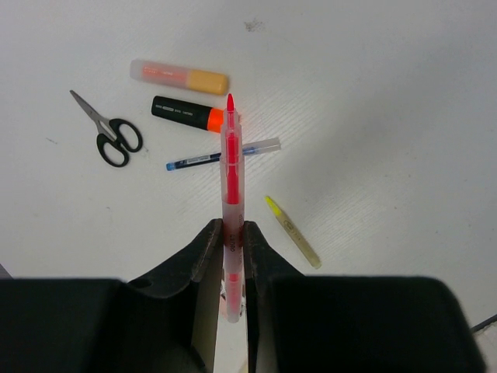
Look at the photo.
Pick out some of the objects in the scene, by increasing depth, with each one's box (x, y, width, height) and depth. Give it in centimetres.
1. black orange highlighter: [151, 96, 73, 37], 35.0 cm
2. blue pen: [165, 138, 116, 33], 35.8 cm
3. yellow marker pen: [265, 196, 56, 73], 36.8 cm
4. black scissors: [70, 90, 73, 77], 38.3 cm

